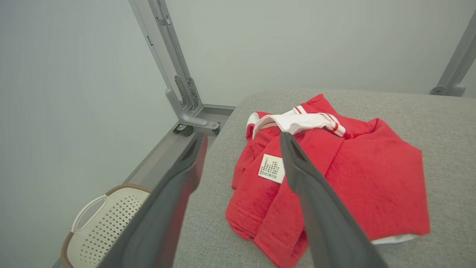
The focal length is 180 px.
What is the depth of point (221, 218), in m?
0.24
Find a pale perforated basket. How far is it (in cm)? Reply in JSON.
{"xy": [91, 238], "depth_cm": 43.1}
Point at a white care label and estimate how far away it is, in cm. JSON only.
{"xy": [272, 168], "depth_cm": 19.3}
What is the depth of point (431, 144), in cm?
25.3
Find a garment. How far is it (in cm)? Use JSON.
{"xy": [367, 162], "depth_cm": 17.4}
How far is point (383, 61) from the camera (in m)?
0.55
